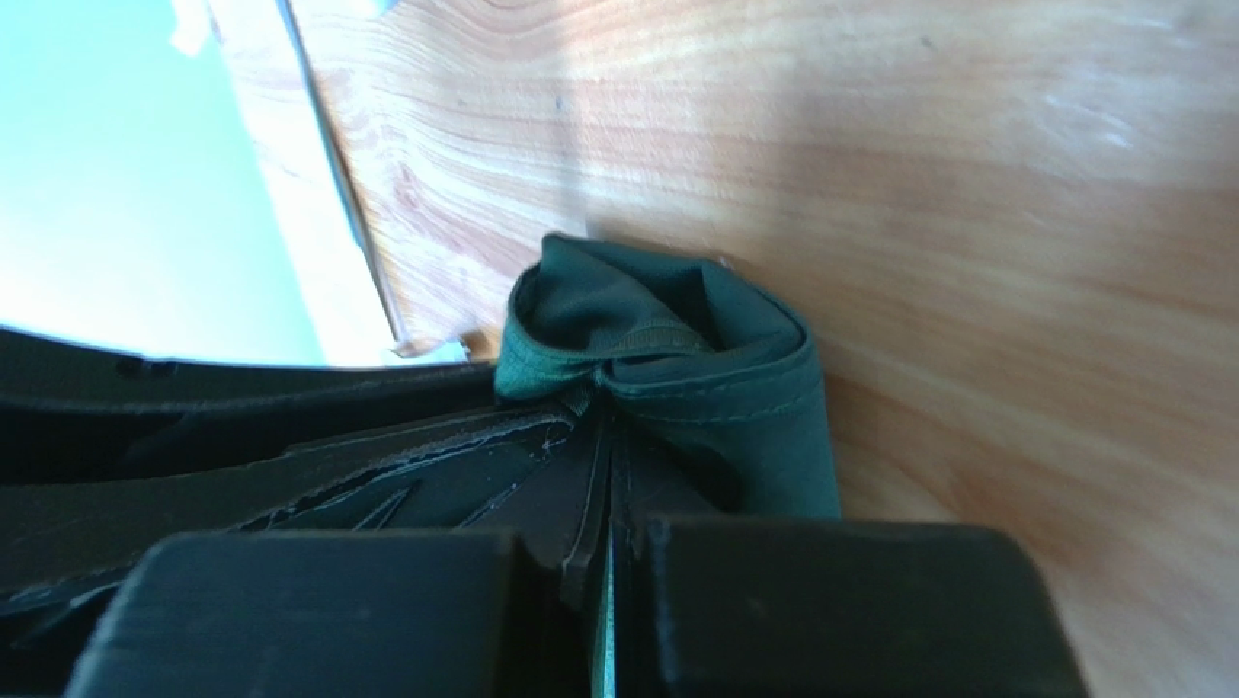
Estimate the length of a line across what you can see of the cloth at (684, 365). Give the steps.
Actual span ≈ 6.6 cm
Opposite edges: (516, 287), (828, 433)
Apparent span = √((828 - 516)² + (433 - 287)²) = 344 px
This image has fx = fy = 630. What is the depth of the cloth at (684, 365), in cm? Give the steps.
Depth = focal length × actual span / apparent span = 630 × 6.6 / 344 = 12.1 cm
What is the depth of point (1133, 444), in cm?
7.1
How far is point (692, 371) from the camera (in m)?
0.099
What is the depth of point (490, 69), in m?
0.161
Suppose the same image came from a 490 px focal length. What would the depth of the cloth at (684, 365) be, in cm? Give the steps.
Depth = focal length × actual span / apparent span = 490 × 6.6 / 344 = 9.4 cm
